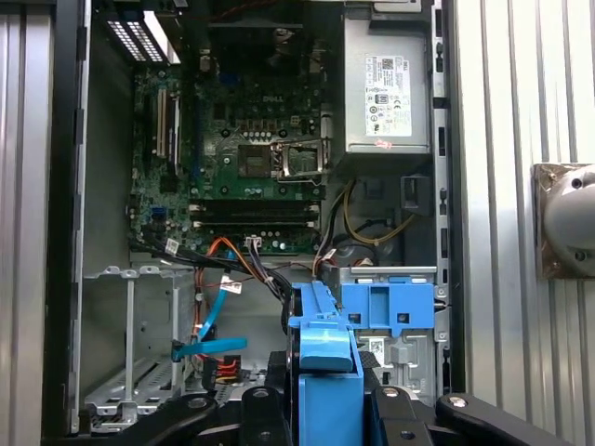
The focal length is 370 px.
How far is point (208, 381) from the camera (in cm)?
29.6
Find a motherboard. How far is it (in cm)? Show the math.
Pixel: (230, 152)
Edge pixels: (132, 156), (326, 165)
Size in pixels = √((326 - 132)² + (165 - 156)²) = 194 px
Physical size ≈ 24.8 cm
Depth = focal length × physical size / size in pixels = 370 × 24.8 / 194 = 47.3 cm
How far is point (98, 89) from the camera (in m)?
0.379
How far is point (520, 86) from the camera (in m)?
0.516
